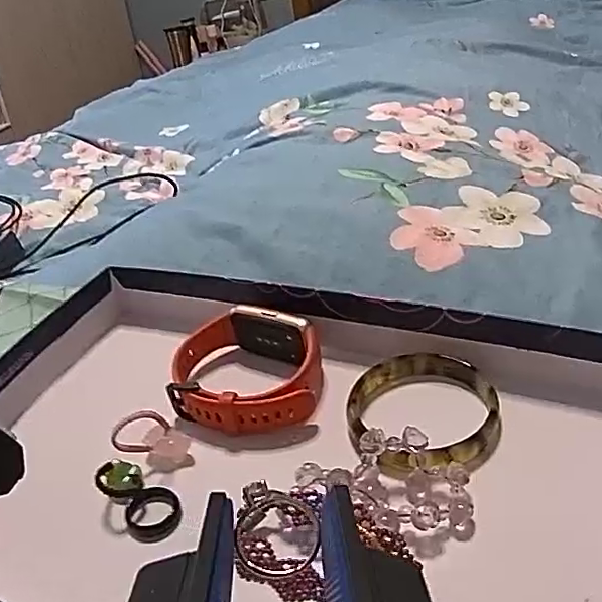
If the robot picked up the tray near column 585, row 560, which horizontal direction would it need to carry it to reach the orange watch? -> left
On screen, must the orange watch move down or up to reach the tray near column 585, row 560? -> down
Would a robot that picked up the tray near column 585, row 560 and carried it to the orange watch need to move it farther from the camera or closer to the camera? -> farther
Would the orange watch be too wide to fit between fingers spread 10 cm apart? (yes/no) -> no
